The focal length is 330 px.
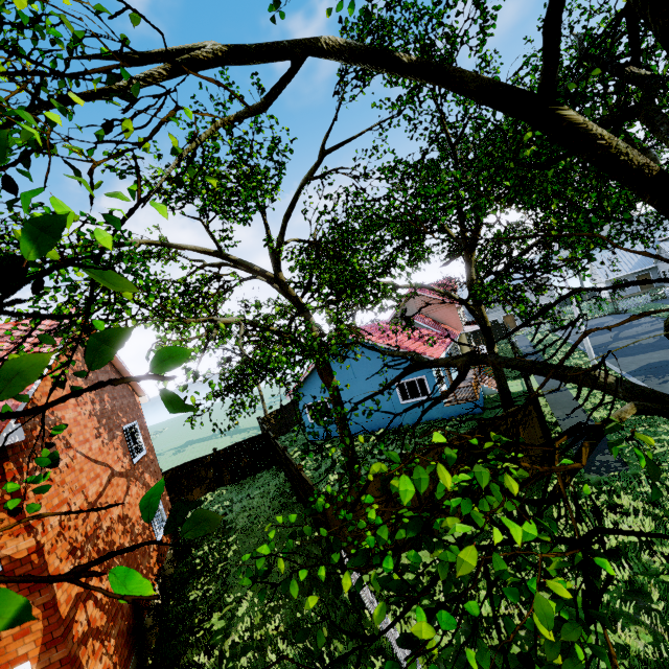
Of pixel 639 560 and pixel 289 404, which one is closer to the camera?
pixel 639 560

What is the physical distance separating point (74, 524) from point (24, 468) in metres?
1.94

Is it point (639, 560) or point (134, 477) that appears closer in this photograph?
point (639, 560)

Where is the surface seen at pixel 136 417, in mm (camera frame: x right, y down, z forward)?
(-8360, 3507, 14117)

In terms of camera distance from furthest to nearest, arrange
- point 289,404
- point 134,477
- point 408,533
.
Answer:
point 289,404 → point 134,477 → point 408,533

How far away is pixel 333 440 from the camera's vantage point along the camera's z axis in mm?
23281

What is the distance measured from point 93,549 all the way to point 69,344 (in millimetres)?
5116

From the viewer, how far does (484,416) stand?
18547 millimetres

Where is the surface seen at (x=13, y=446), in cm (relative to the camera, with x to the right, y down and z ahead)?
(-588, 205, 612)

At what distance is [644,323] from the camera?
29219mm

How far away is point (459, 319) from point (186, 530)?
37.7m

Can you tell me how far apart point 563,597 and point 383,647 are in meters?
7.25

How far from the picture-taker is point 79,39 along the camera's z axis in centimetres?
261

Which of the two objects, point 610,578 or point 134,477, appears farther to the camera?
point 134,477

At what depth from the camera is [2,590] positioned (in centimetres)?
74

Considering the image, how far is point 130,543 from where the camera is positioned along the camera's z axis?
975 cm

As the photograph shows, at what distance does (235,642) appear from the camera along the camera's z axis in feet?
27.7

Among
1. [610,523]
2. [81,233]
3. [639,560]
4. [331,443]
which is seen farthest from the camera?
[331,443]

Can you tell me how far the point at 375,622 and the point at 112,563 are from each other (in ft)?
31.0

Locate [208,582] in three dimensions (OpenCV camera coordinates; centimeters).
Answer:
(-412, 811, 1093)

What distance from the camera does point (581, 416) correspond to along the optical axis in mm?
15016

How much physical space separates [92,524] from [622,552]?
12345mm

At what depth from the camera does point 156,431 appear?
246ft
